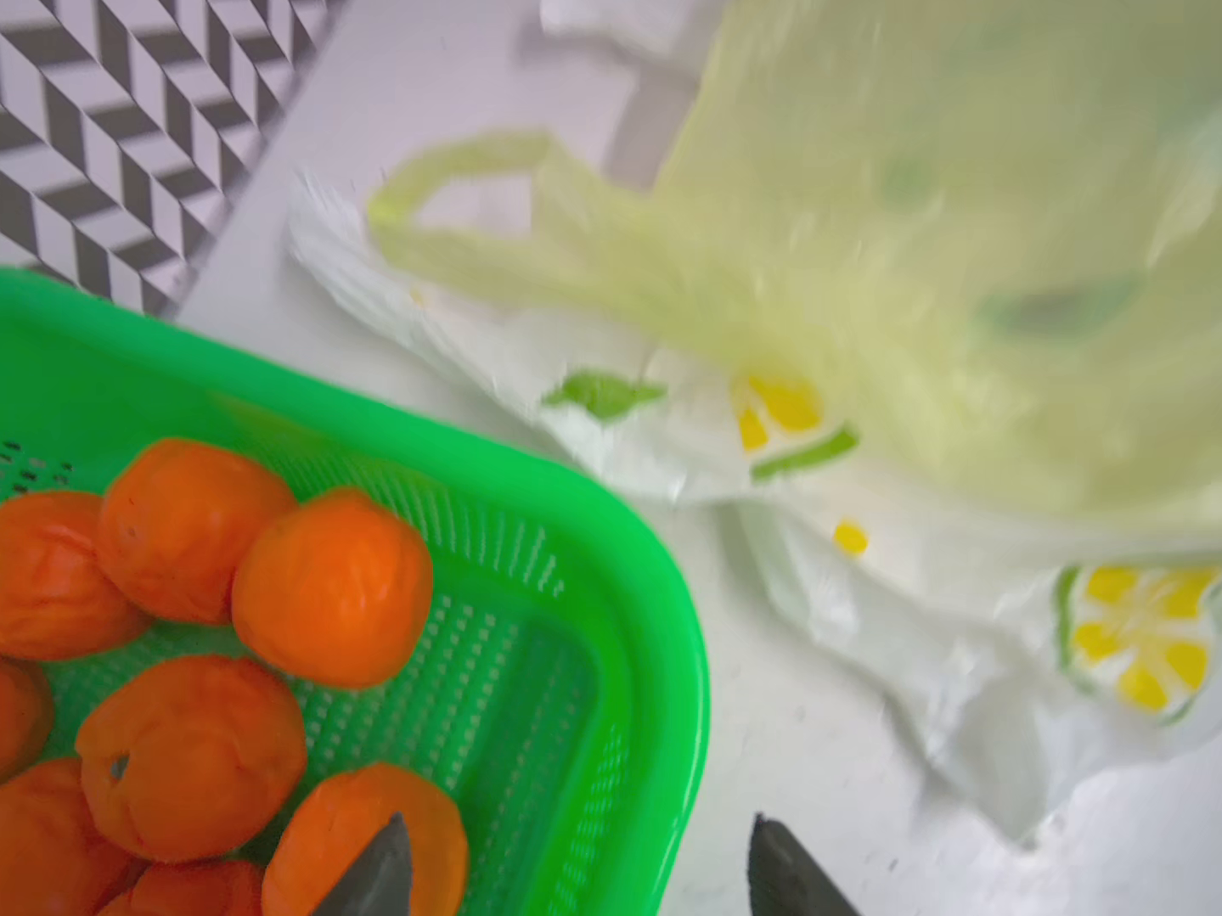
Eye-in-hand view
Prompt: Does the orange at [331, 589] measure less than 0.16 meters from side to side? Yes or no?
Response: Yes

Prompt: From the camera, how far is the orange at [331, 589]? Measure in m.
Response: 0.195 meters

